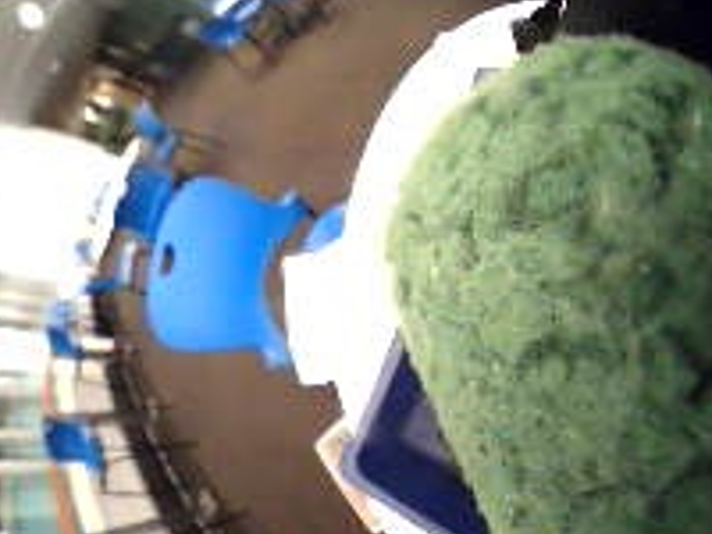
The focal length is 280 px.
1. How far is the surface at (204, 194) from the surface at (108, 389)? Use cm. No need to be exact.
~255 cm.
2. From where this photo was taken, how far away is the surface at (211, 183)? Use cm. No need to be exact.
~66 cm.
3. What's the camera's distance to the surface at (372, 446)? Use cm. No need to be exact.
~23 cm.
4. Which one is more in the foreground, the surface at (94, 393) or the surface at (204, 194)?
The surface at (204, 194).
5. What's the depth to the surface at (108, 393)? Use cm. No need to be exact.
~168 cm.
